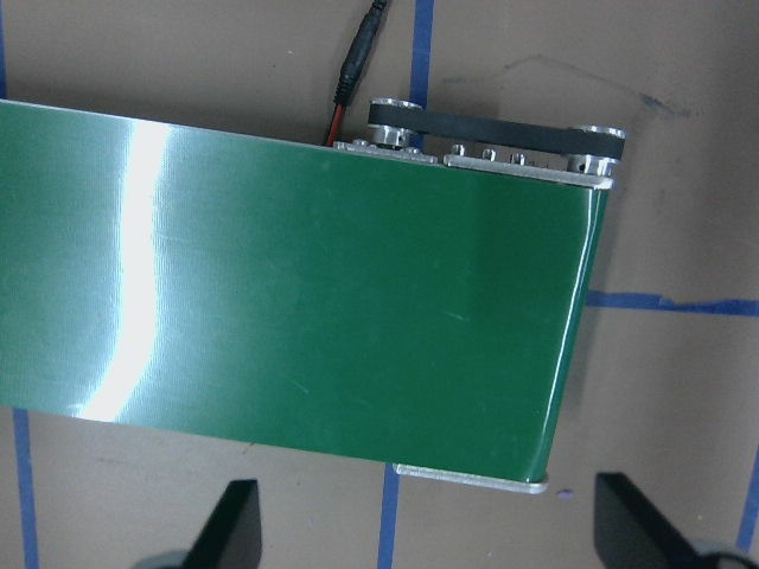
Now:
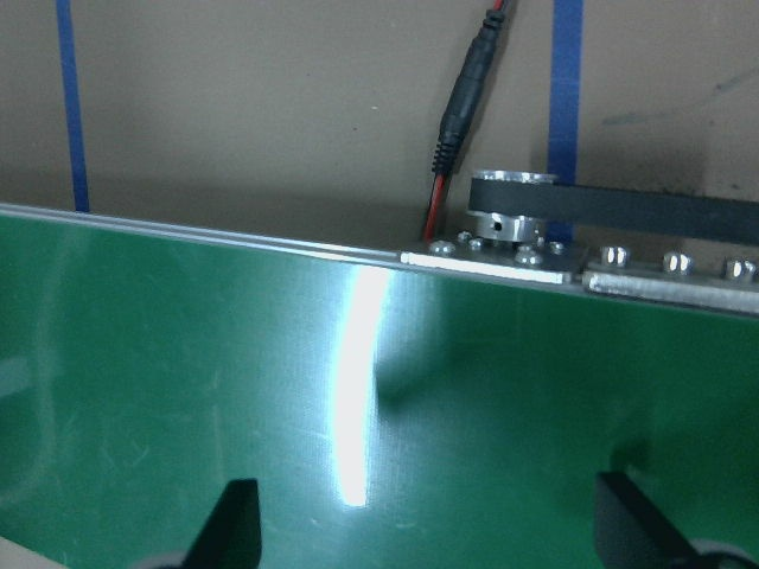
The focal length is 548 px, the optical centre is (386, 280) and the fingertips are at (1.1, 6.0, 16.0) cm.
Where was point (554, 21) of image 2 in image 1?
[415, 11]
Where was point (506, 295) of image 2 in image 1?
[403, 168]
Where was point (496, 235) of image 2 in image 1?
[385, 140]
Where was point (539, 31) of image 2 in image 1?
[405, 16]
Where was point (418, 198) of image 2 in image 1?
[320, 120]
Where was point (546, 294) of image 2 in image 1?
[424, 167]
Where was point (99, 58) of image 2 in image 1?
out of view
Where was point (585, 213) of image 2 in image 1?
[440, 128]
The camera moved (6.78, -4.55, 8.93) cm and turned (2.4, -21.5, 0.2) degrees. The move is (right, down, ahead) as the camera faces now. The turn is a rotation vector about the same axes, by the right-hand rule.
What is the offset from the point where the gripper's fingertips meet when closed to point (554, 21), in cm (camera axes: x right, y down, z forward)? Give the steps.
In image 1: (415, 11)
Lens distortion: small
Without the rotation = (415, 11) rotated by (-2.4, 21.5, -0.2) degrees = (632, 15)
Shift in x = 632 − 554 = 78 px
Pixels from centre = 632 − 386 = 246 px
Depth = (focal length × move right − pixels from centre × move ahead) ÷ shift = (548 × 6.78 − 246 × 8.93) ÷ 78 = (3715.44 − 2196.78) ÷ 78 = 1518.66 ÷ 78 = 19.5 cm
Right of the camera = (x − centre x) × depth ÷ focal length = (554 − 386) × 19.5 ÷ 548 = 6.0 cm
Down from the camera = (y − centre y) × depth ÷ focal length = (21 − 280) × 19.5 ÷ 548 = -9.2 cm
Offset = (right, down, depth) − fingertips = (6.0, -9.2, 19.5) − (1.1, 6.0, 16.0) = (4.9, -15.2, 3.5) cm
Is that point where the fingertips would close? no
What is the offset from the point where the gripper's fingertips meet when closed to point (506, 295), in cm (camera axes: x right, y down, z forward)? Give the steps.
In image 1: (403, 168)
Lens distortion: small
Without the rotation = (403, 168) rotated by (-2.4, 21.5, -0.2) degrees = (620, 183)
Shift in x = 620 − 506 = 114 px
Pixels from centre = 620 − 386 = 234 px
Depth = (focal length × move right − pixels from centre × move ahead) ÷ shift = (548 × 6.78 − 234 × 8.93) ÷ 114 = (3715.44 − 2089.62) ÷ 114 = 1625.82 ÷ 114 = 14.3 cm
Right of the camera = (x − centre x) × depth ÷ focal length = (506 − 386) × 14.3 ÷ 548 = 3.1 cm
Down from the camera = (y − centre y) × depth ÷ focal length = (295 − 280) × 14.3 ÷ 548 = 0.4 cm
Offset = (right, down, depth) − fingertips = (3.1, 0.4, 14.3) − (1.1, 6.0, 16.0) = (2.0, -5.6, -1.7) cm
Is that point where the fingertips would close? no
